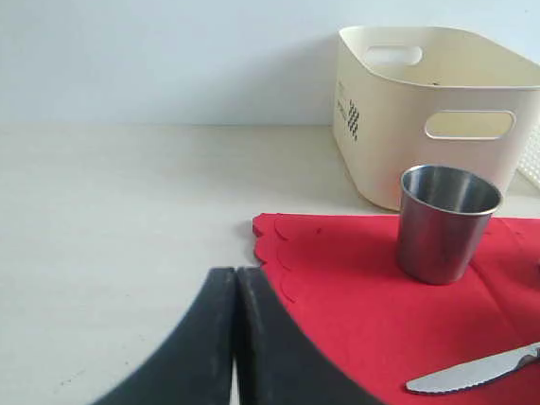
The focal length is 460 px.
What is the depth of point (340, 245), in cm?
44.1
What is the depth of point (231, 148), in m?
0.63
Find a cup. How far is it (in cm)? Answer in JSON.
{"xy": [444, 222], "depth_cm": 35.9}
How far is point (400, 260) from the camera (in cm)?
41.2
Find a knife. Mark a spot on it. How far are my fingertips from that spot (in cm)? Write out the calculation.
Where the fingertips would meet: at (242, 300), depth ≈ 12.0 cm
Knife: at (474, 371), depth ≈ 31.4 cm
Forward = object depth − fingertip depth = 31.4 − 12.0 = 19.4 cm
Right of the fingertips ≈ 15.8 cm
Down from the fingertips ≈ 9.8 cm
Distance = √(forward² + right² + down²) = √(19.4² + 15.8² + 9.8²) = 26.9 cm
